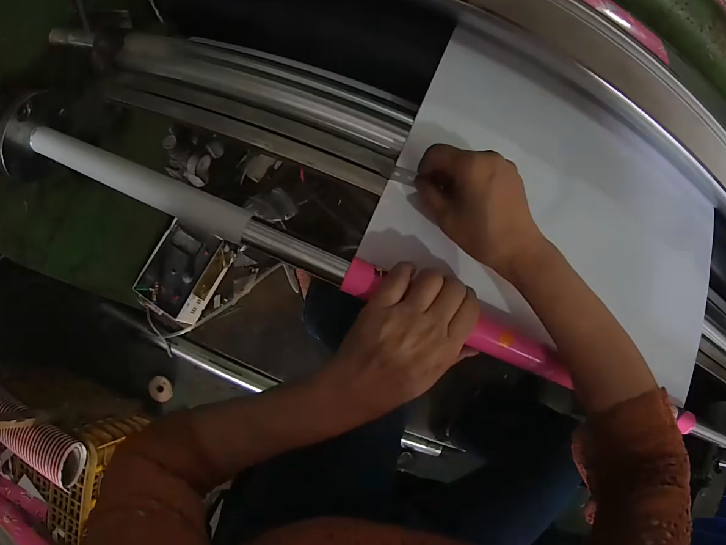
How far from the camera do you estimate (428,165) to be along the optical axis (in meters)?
0.295

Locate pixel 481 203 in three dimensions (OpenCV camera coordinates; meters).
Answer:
(0.086, -0.050, 0.259)

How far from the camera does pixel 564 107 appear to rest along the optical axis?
1.162ft

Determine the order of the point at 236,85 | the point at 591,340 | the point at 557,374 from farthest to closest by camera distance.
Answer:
the point at 236,85 > the point at 557,374 > the point at 591,340

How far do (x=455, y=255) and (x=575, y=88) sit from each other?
0.267 metres

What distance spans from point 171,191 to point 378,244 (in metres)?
0.189

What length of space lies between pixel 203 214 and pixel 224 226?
0.023m

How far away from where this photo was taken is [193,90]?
0.334 metres

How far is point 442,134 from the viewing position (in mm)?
341

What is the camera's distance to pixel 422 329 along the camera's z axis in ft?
0.857

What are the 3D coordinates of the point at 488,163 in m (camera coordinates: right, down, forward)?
(0.093, -0.080, 0.257)

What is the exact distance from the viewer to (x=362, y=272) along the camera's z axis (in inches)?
11.16

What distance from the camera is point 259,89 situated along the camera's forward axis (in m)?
0.345

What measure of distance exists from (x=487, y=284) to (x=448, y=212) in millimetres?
86

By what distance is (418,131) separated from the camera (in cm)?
33.9

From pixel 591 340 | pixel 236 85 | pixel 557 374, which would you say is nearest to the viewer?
pixel 591 340

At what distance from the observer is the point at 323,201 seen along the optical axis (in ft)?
3.137

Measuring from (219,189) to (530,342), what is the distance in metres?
0.881

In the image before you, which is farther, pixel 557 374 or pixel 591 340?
pixel 557 374

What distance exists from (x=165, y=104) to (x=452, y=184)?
0.304 m

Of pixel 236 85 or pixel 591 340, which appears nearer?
pixel 591 340

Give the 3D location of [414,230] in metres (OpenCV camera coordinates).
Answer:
(0.046, -0.037, 0.328)
